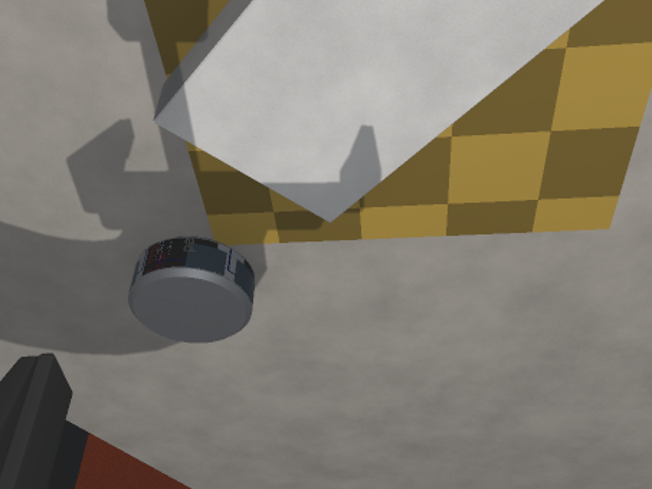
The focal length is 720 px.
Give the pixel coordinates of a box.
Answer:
(390, 20)

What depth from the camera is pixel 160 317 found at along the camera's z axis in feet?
1.631

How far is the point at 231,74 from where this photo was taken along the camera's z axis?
1.128 ft

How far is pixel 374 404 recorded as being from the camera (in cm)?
65.9

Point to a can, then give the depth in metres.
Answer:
(192, 289), 0.473 metres

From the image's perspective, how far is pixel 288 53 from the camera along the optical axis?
33.5 cm

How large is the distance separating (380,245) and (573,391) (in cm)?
26.0

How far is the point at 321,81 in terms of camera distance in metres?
0.346

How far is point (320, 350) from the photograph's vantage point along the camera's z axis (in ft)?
1.946

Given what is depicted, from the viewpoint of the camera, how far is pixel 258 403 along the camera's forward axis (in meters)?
0.662

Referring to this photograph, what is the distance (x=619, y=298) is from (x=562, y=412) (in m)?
0.170

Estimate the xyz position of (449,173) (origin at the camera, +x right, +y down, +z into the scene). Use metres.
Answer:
(0.075, -0.044, 0.439)

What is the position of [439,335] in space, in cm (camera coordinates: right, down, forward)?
(8.9, 7.2, 57.4)

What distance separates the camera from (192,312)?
49.3 centimetres
